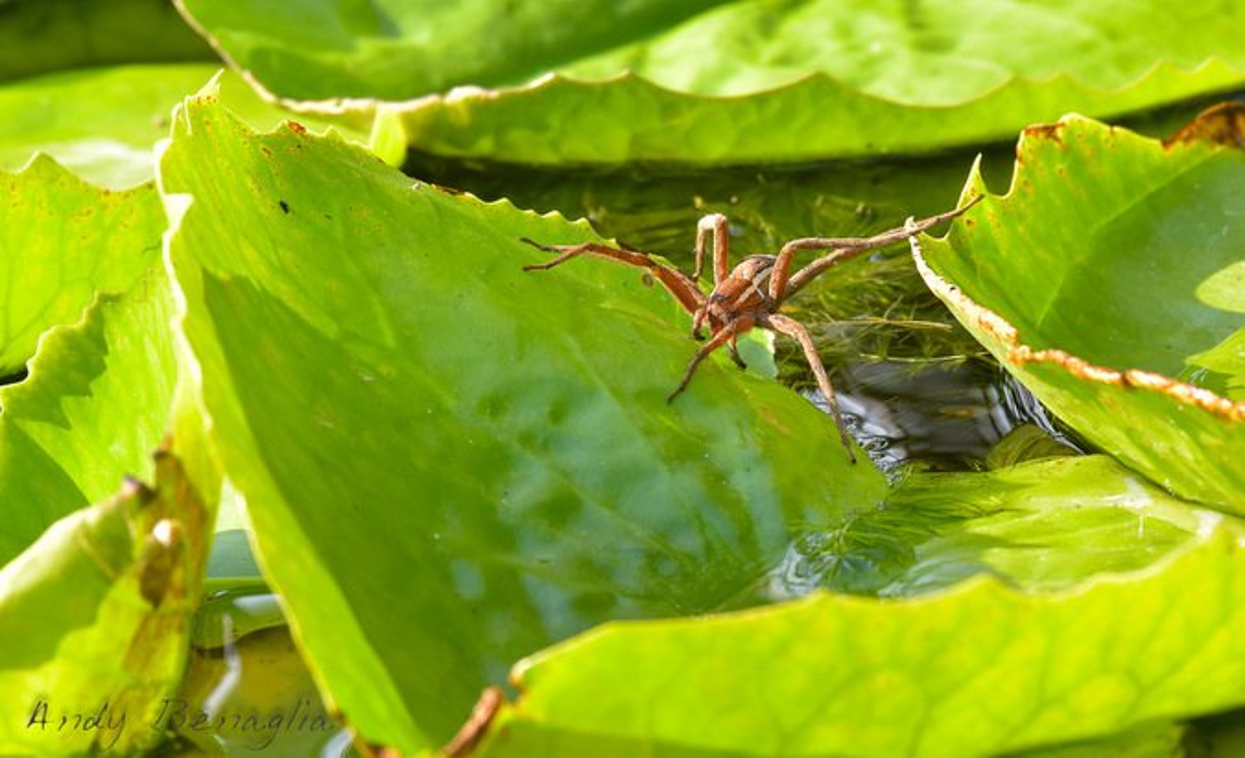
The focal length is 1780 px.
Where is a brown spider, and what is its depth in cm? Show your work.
Position in the image: (747, 286)
Endpoints: (526, 268), (976, 201)
Apparent size = √((976 − 526)² + (268 − 201)²) = 455 px
Real size ≈ 7.0 cm
Depth = focal length × real size / apparent size = 1780 × 7.0 / 455 = 27.4 cm
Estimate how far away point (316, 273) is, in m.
0.219
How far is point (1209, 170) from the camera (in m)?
0.270
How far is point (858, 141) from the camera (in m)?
0.337
